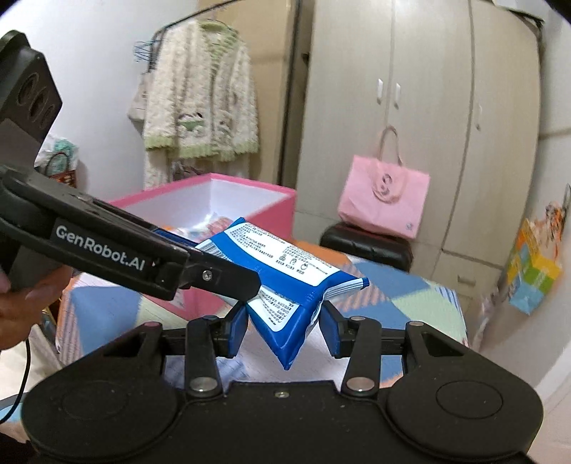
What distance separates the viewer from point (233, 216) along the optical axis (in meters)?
0.56

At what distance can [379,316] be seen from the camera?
1.151 feet

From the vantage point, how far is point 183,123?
0.94m

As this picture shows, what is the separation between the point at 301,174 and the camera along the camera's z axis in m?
1.16

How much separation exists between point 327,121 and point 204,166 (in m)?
0.74

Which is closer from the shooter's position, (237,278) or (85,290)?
(237,278)

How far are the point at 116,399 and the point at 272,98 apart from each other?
1387mm

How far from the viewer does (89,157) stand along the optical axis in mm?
1150

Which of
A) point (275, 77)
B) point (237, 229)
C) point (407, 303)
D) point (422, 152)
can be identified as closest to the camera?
point (237, 229)

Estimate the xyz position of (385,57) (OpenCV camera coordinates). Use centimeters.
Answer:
(42.8, -77.4, 81.7)

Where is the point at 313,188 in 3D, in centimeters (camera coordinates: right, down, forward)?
(15.0, -26.5, 116.1)

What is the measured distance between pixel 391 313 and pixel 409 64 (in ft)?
3.28

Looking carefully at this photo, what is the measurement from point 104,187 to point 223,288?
1597 mm

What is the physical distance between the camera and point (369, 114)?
0.94 meters

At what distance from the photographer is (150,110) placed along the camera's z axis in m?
0.85

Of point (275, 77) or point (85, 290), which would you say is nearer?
point (85, 290)

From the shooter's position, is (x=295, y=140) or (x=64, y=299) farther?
(x=295, y=140)

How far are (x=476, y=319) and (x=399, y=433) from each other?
1.25 meters

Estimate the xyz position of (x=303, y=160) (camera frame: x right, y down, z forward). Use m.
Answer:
(0.102, -0.386, 1.136)

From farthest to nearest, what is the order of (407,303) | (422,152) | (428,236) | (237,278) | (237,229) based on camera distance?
1. (428,236)
2. (422,152)
3. (407,303)
4. (237,229)
5. (237,278)

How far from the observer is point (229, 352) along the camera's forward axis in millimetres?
96

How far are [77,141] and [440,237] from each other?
1.86 metres

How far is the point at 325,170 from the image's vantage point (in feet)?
3.64
